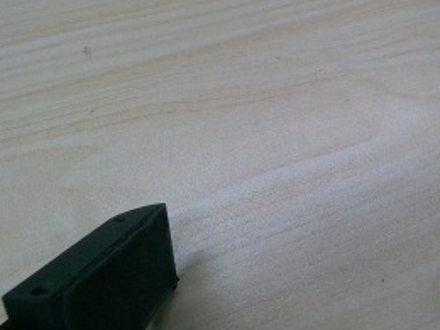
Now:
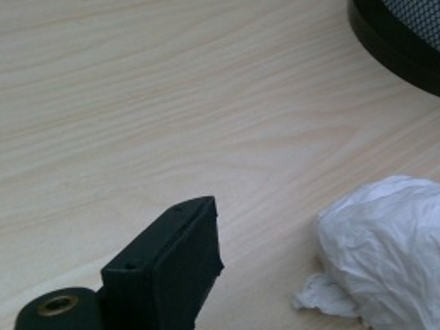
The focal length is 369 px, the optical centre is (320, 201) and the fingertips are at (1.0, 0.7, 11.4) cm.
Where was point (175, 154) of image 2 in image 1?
[411, 35]
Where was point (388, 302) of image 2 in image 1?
out of view
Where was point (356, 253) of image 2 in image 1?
out of view
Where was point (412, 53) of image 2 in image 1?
out of view
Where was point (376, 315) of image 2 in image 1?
out of view
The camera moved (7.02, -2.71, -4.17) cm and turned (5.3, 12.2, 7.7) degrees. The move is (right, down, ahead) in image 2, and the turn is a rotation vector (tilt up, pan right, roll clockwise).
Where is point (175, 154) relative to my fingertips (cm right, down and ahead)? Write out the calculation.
Same point in image 1: (411, 35)
Lens distortion: small
With the camera's turn undone = (411, 35) rotated by (-5.3, -12.2, -7.7) degrees = (310, 73)
Shift in x = 310 - 175 = 135 px
Pixels from centre = 310 - 320 = -10 px
Depth = (focal length * move right - pixels from centre * move ahead) / shift = (369 * 7.02 - (-10) * (-4.17)) / 135 = (2590.38 - 41.7) / 135 = 2548.68 / 135 = 18.9 cm
Right of the camera = (x - centre x) * depth / focal length = (175 - 320) * 18.9 / 369 = -7.4 cm
Down from the camera = (y - centre y) * depth / focal length = (154 - 201) * 18.9 / 369 = -2.4 cm
From the fingertips = (right, down, depth) - fingertips = (-7.4, -2.4, 18.9) - (1.0, 0.7, 11.4) = (-8.4, -3.1, 7.5) cm
Between the fingers? no
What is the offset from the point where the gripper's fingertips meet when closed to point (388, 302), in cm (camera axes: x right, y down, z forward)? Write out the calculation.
Same point in image 1: out of view, so can't triangulate
Estimated depth ~ 13.4 cm
Right of the camera = (x - centre x) * depth / focal length = (388 - 320) * 13.4 / 369 = 2.5 cm
Down from the camera = (y - centre y) * depth / focal length = (302 - 201) * 13.4 / 369 = 3.7 cm
From the fingertips = (right, down, depth) - fingertips = (2.5, 3.7, 13.4) - (1.0, 0.7, 11.4) = (1.5, 3.0, 2.0) cm
Between the fingers? no
